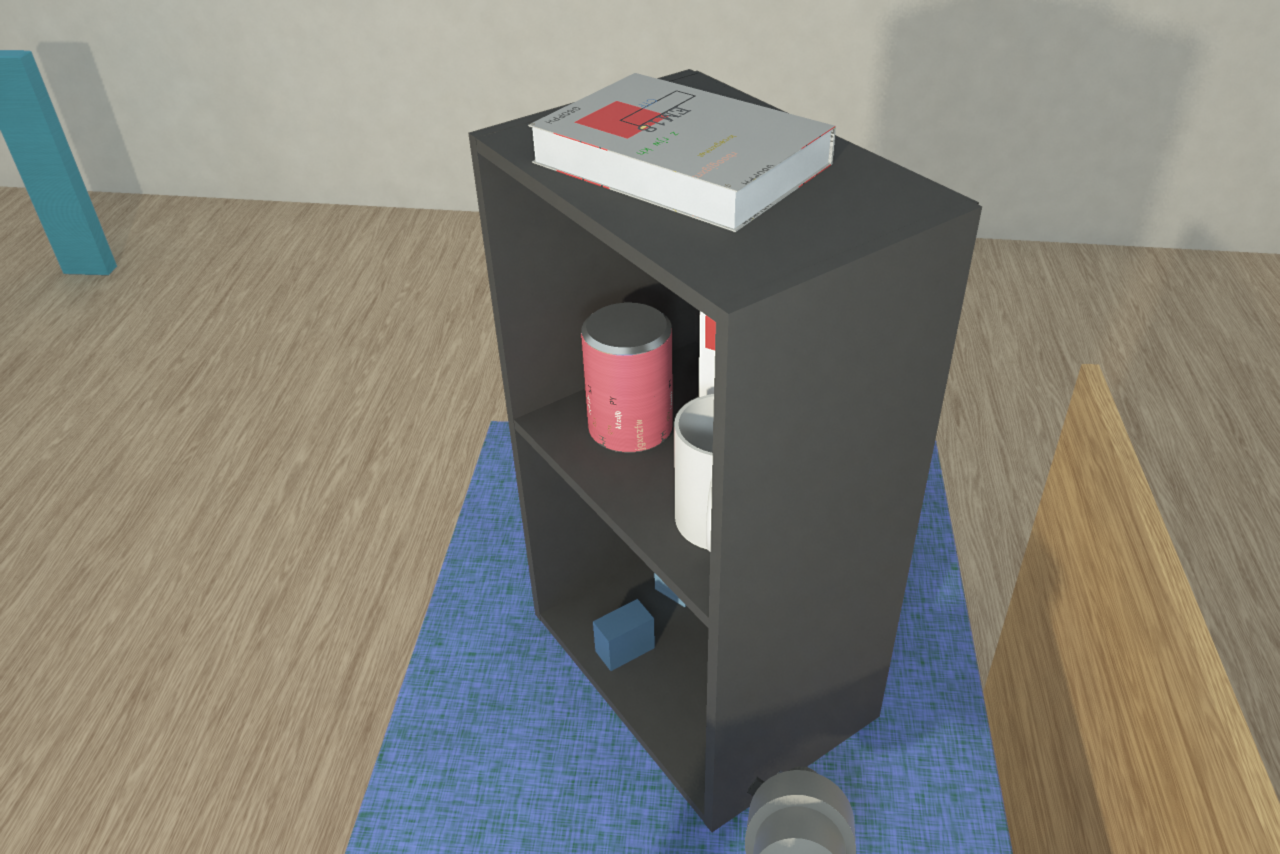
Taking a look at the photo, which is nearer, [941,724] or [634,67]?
[941,724]

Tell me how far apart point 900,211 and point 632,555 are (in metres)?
0.583

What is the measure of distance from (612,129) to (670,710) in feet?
1.849

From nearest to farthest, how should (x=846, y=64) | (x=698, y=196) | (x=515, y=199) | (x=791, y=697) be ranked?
1. (x=698, y=196)
2. (x=515, y=199)
3. (x=791, y=697)
4. (x=846, y=64)

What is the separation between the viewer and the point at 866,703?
961mm

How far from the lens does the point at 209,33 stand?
3230 mm

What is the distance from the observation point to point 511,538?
1.197 metres

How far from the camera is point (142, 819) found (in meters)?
1.777

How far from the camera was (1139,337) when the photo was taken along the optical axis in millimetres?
2806

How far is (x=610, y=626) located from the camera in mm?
1018

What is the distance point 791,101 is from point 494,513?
2.219 m

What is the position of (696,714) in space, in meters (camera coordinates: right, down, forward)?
(0.054, 0.276, 0.991)

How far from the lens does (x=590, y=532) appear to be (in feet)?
3.516

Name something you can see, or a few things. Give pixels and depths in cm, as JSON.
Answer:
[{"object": "block", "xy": [624, 634], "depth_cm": 101.2}]

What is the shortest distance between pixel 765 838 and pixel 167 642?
173.4 centimetres

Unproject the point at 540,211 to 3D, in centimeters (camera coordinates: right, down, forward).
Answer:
(-8.0, -17.2, 82.5)

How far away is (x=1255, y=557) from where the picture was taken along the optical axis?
2175mm

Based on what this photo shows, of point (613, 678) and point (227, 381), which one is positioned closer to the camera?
point (613, 678)
